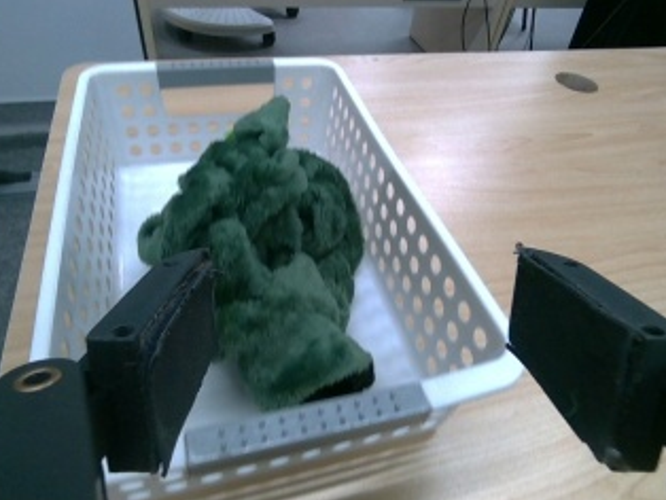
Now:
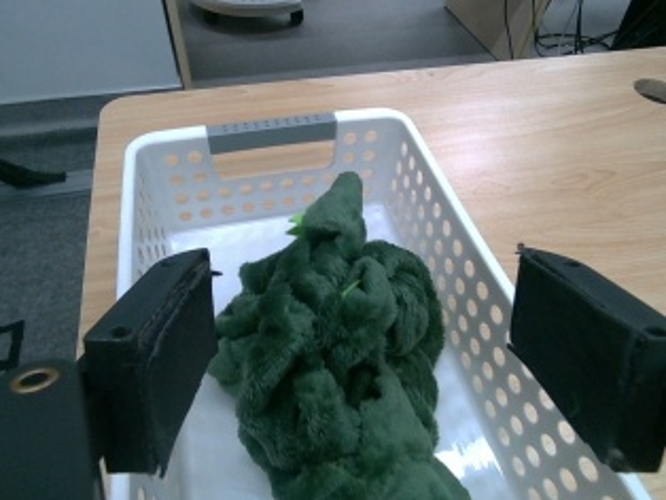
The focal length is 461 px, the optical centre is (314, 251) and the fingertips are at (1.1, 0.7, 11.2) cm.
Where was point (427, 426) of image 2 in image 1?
[339, 305]
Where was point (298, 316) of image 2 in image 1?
[216, 176]
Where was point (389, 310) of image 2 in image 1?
[297, 179]
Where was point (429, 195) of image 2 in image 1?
[358, 136]
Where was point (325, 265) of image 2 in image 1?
[247, 150]
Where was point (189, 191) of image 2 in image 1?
[140, 125]
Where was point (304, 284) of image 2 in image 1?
[225, 159]
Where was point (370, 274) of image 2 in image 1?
[284, 155]
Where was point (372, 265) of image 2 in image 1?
[287, 152]
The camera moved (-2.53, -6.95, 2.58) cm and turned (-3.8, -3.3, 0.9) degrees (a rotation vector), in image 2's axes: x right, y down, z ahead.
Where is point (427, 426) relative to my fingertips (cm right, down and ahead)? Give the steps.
Same point in image 1: (339, 305)
Lens distortion: small
Without the rotation = (339, 305) rotated by (3.8, 3.3, -0.9) degrees = (366, 274)
Disparity in y = 274 - 426 = -152 px
Pixels from centre = 274 - 251 = 23 px
Depth = (focal length × move down - pixels from centre × move ahead) / disparity = (461 × (-6.95) - 23 × 2.58) / (-152) = (-3203.95 - 59.34) / (-152) = -3263.29 / (-152) = 21.5 cm
Right of the camera = (x - centre x) × depth / focal length = (427 - 314) × 21.5 / 461 = 5.3 cm
Down from the camera = (y - centre y) × depth / focal length = (426 - 251) × 21.5 / 461 = 8.2 cm
From the fingertips = (right, down, depth) - fingertips = (5.3, 8.2, 21.5) - (1.1, 0.7, 11.2) = (4.2, 7.5, 10.3) cm
Is that point where the fingertips would close? no
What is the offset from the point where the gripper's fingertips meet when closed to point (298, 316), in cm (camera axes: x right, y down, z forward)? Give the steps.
Same point in image 1: (216, 176)
Lens distortion: small
Without the rotation = (216, 176) rotated by (3.8, 3.3, -0.9) degrees = (241, 147)
Disparity in y = 147 - 316 = -169 px
Pixels from centre = 147 - 251 = -104 px
Depth = (focal length × move down - pixels from centre × move ahead) / disparity = (461 × (-6.95) - (-104) × 2.58) / (-169) = (-3203.95 - (-268.32)) / (-169) = -2935.63 / (-169) = 17.4 cm
Right of the camera = (x - centre x) × depth / focal length = (298 - 314) × 17.4 / 461 = -0.6 cm
Down from the camera = (y - centre y) × depth / focal length = (316 - 251) × 17.4 / 461 = 2.5 cm
From the fingertips = (right, down, depth) - fingertips = (-0.6, 2.5, 17.4) - (1.1, 0.7, 11.2) = (-1.7, 1.8, 6.2) cm
Is that point where the fingertips would close? no
